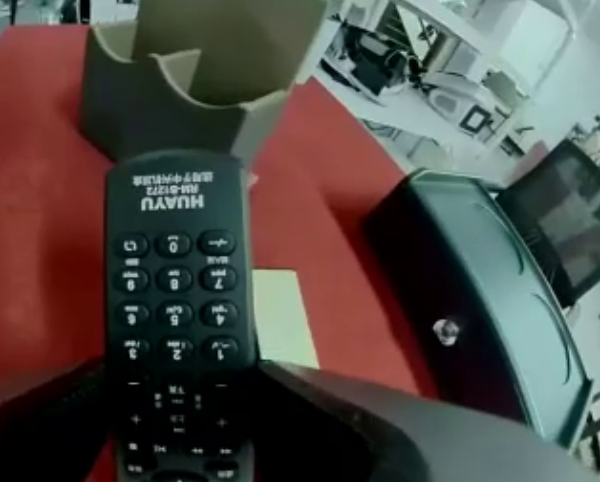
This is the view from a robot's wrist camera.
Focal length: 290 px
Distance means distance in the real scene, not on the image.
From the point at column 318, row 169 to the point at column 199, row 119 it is 19.5cm.
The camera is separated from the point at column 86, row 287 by 14.4cm.
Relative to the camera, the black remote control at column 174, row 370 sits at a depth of 8.4cm.
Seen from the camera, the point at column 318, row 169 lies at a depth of 33.9cm.
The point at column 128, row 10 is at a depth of 70.0cm.
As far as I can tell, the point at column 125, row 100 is 17.2cm from the camera.
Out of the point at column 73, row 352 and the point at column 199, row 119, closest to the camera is the point at column 73, row 352.
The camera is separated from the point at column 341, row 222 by 29.8cm.
